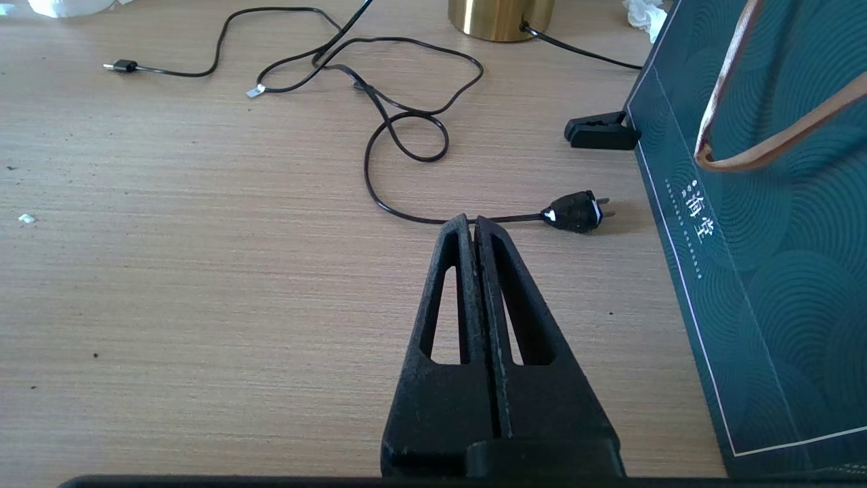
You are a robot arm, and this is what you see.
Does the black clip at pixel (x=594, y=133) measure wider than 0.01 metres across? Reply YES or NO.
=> YES
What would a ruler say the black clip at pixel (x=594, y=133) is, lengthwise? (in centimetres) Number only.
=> 7.0
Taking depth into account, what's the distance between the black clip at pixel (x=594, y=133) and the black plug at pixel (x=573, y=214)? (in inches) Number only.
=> 4.2
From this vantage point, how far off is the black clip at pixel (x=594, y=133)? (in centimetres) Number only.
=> 42.3
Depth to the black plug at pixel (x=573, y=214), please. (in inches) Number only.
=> 14.5
